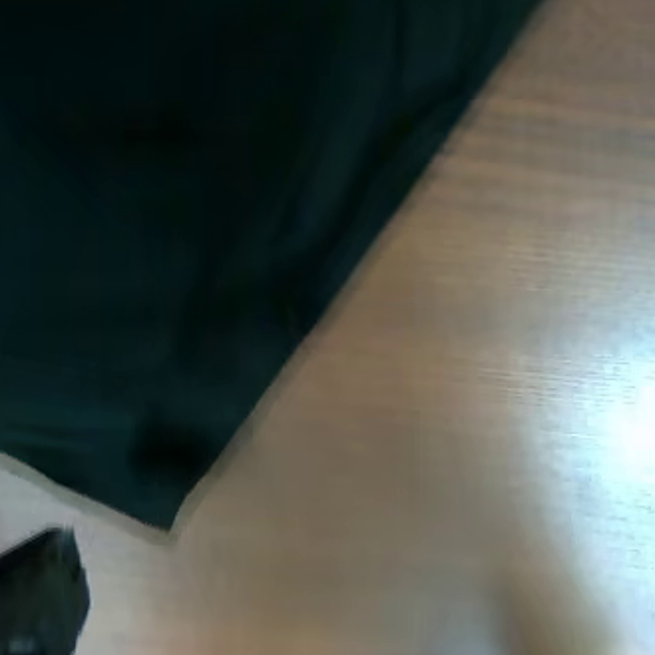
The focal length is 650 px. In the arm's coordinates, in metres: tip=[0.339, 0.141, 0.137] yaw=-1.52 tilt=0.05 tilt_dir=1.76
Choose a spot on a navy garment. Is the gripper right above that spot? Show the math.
Navy garment: at (82, 164)
Spot straight below the gripper: (398, 250)
Gap right in the picture ≈ -0.109 m
Gap up in the picture ≈ 0.030 m
Picture right, in the arm's axes = (cos(yaw), sin(yaw)) = (cos(-1.52), sin(-1.52)) = (0.051, -0.999)
Picture up, in the arm's axes = (-sin(yaw), cos(yaw)) = (0.999, 0.051)
Move = gap right · picture right + gap up · picture up = -0.109 · (0.051, -0.999) + 0.030 · (0.999, 0.051) = (0.024, 0.110) m
Goal = tip + move = (0.339, 0.141) + (0.024, 0.110) = (0.363, 0.251) m
Length of the move = √(0.024² + 0.110²) = 0.113 m
Lined up (within 0.02 m)? 0.113 ≥ 0.02, so no
